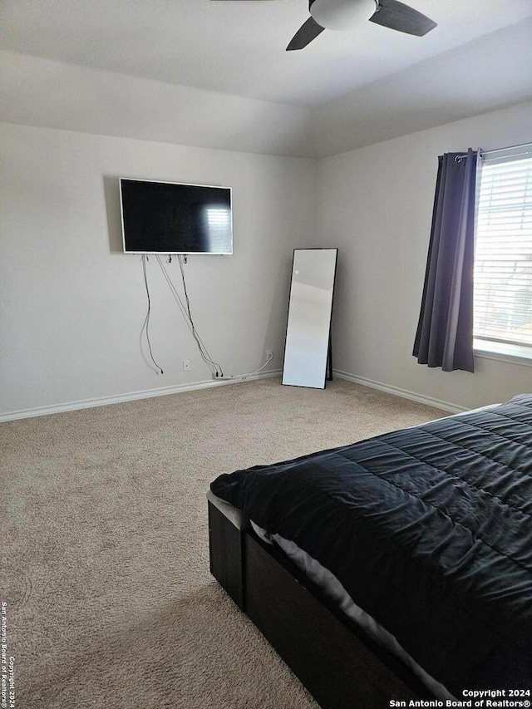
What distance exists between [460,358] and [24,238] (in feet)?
12.2

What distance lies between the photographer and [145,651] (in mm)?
1595

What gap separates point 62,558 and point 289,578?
4.17ft

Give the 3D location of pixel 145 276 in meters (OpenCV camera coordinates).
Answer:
(-1.14, -0.74, 4.20)

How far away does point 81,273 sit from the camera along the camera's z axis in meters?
3.90

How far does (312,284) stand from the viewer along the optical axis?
483 centimetres

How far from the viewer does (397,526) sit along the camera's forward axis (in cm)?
123

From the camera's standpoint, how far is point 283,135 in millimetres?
4344

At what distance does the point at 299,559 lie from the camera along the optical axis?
1389mm

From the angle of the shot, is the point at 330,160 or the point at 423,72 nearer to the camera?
the point at 423,72

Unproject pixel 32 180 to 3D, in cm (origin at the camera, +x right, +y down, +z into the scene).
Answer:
(-189, -140, 357)

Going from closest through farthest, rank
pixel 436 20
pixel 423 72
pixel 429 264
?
pixel 436 20 → pixel 423 72 → pixel 429 264

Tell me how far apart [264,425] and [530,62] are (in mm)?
3050

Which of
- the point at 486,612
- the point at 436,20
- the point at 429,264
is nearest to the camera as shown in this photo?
the point at 486,612

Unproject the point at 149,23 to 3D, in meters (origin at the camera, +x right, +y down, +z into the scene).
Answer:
(-0.65, -1.84, 2.46)

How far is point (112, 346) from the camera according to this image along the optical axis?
4.14m

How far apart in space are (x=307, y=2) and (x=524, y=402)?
2.36 metres

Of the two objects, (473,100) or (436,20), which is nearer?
(436,20)

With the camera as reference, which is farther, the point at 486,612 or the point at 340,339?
the point at 340,339

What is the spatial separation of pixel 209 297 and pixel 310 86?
2104 mm

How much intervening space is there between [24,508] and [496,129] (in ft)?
13.5

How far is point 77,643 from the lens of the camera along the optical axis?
64.0 inches

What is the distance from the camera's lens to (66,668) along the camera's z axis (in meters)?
1.53
